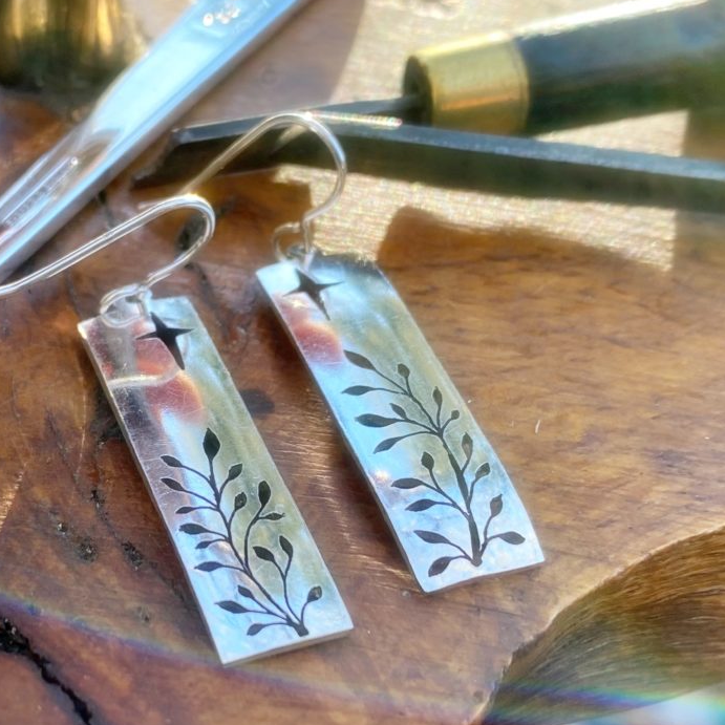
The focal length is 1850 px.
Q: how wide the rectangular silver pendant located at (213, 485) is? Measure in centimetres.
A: 1.1 cm.
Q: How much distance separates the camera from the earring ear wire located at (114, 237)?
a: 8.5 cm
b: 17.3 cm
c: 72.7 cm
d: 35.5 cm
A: b
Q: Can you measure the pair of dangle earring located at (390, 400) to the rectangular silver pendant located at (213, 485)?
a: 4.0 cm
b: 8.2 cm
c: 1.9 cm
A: c
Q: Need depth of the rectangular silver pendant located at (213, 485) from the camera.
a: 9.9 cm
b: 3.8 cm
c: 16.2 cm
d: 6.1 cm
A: c
